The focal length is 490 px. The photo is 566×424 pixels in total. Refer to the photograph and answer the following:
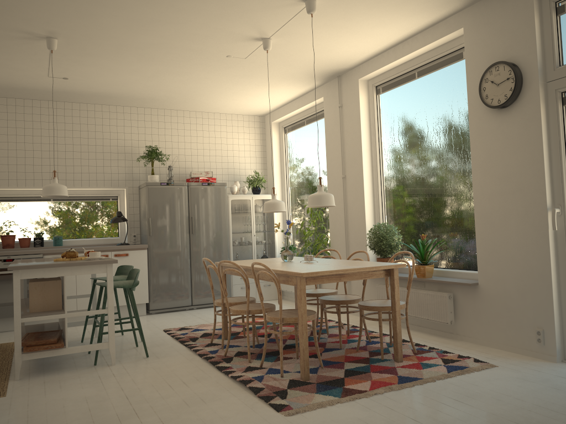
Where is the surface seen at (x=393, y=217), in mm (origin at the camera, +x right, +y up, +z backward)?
(1221, -98, -5426)

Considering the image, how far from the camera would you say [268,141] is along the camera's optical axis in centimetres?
785

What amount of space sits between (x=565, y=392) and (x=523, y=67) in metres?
2.34

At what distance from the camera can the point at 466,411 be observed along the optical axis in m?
2.73

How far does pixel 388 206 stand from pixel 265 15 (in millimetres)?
2478

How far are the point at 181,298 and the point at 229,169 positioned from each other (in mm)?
2149

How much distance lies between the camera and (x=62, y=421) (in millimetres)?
2837

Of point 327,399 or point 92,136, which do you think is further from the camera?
point 92,136

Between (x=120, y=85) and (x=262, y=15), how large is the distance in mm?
2538

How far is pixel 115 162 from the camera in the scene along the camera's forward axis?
22.5 ft

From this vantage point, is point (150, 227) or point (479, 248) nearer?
point (479, 248)

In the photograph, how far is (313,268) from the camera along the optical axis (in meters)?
3.60

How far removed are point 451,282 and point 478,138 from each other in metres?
1.28

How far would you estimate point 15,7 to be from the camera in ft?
12.7

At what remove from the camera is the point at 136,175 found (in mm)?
6982

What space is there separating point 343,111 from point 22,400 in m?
4.40

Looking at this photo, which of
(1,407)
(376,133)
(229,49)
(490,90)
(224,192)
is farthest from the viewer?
(224,192)

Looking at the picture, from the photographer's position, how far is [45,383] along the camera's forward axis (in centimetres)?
359

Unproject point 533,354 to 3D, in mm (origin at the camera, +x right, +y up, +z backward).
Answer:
(1905, -1109, -3725)

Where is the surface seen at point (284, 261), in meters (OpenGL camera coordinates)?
(0.01, -0.49, -4.47)

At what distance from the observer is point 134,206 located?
22.8ft

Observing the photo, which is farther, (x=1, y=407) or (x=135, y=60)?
(x=135, y=60)

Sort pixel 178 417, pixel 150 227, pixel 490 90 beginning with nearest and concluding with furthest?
pixel 178 417
pixel 490 90
pixel 150 227
